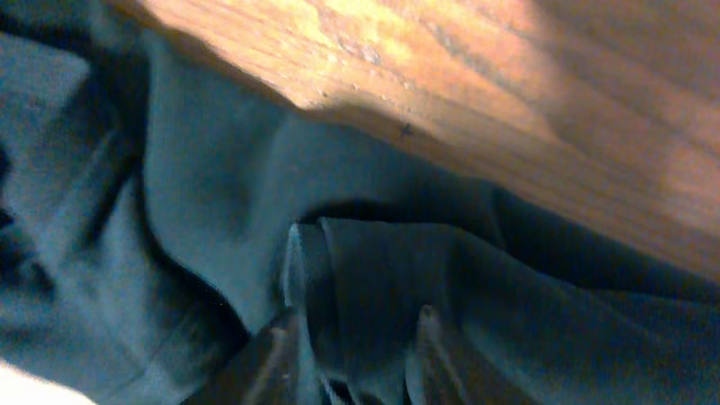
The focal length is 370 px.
In the image seen by the wrist camera, must the arm shift upward or downward to aim at the dark cloth at (208, 212)?
Answer: Looks like up.
Before grasping the dark cloth at (208, 212), should you move the gripper right?
Answer: Nope
Tool tip moves 2 cm along its heading. Still short of the dark cloth at (208, 212) afterwards?
Answer: Yep
